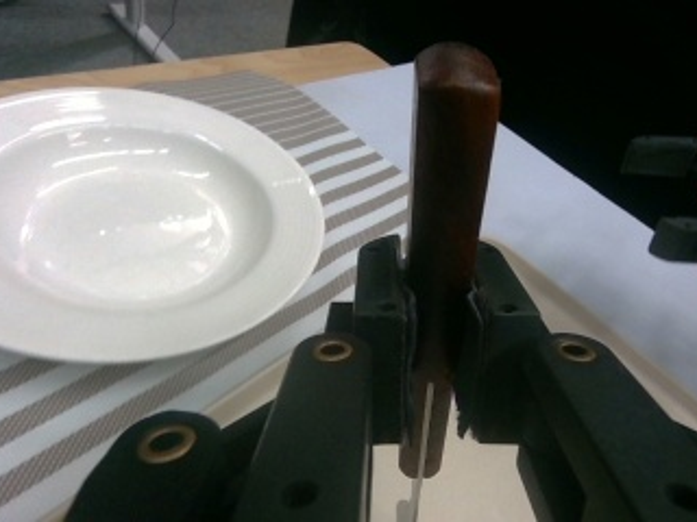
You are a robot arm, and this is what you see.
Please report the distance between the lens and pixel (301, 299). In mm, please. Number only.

299

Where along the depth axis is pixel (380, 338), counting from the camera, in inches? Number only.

3.0

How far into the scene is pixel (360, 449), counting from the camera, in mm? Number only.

53

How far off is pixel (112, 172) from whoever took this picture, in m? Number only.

0.313

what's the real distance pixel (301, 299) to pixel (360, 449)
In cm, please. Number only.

24.8

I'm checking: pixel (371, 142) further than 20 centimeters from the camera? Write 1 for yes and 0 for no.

1

